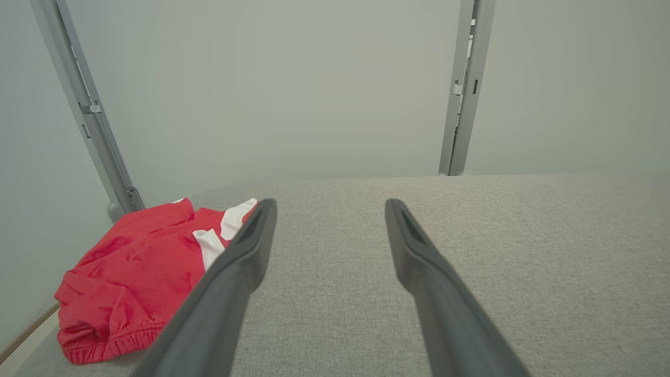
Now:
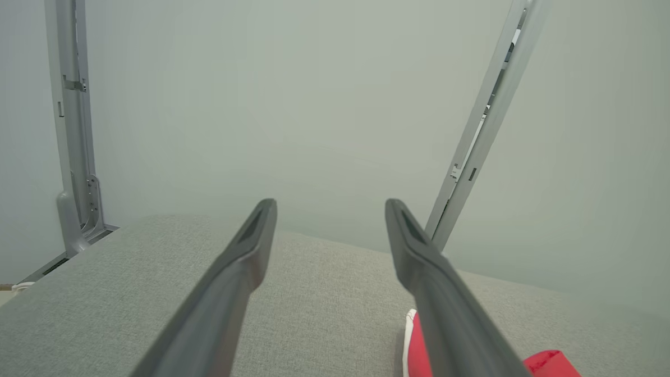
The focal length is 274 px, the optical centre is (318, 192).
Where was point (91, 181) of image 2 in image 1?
[130, 191]
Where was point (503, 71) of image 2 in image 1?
out of view
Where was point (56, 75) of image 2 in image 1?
[73, 100]
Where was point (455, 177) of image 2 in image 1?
[459, 94]
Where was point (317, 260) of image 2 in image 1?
[342, 191]
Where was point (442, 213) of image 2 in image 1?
[454, 133]
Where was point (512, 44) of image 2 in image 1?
out of view
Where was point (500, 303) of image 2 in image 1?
[519, 188]
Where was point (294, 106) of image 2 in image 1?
[288, 68]
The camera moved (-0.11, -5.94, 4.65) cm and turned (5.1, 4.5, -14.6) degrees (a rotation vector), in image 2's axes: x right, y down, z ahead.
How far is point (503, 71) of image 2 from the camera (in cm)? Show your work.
In image 1: out of view, so can't triangulate
Depth ≈ 61.7 cm
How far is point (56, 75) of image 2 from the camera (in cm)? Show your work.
In image 1: (73, 100)
Lens distortion: too large to triangulate
Depth ≈ 56.5 cm
